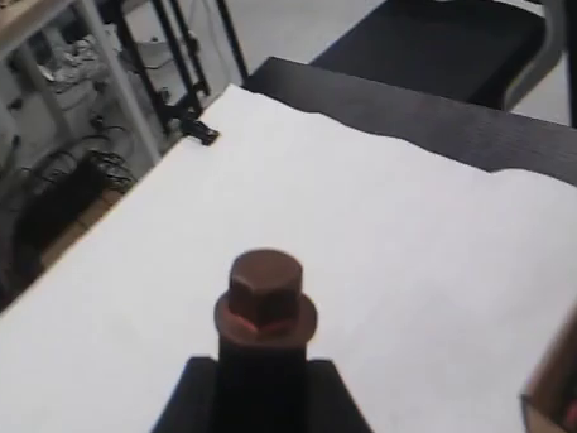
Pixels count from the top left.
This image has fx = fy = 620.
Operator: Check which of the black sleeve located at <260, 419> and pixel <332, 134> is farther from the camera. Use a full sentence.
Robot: Between pixel <332, 134> and the black sleeve located at <260, 419>, the one that lies farther from the camera is pixel <332, 134>.
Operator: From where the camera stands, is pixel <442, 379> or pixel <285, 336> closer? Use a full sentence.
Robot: Weighing pixel <442, 379> against pixel <285, 336> for camera distance, the nearer is pixel <285, 336>.
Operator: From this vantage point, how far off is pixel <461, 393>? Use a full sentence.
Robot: In camera coordinates, pixel <461, 393> has a depth of 0.357 m.
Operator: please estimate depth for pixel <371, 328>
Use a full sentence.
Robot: Along the camera's viewing axis, pixel <371, 328> is 0.411 m out.
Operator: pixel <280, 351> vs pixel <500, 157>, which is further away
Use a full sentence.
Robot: Given pixel <280, 351> and pixel <500, 157>, the farther one from the lens is pixel <500, 157>.
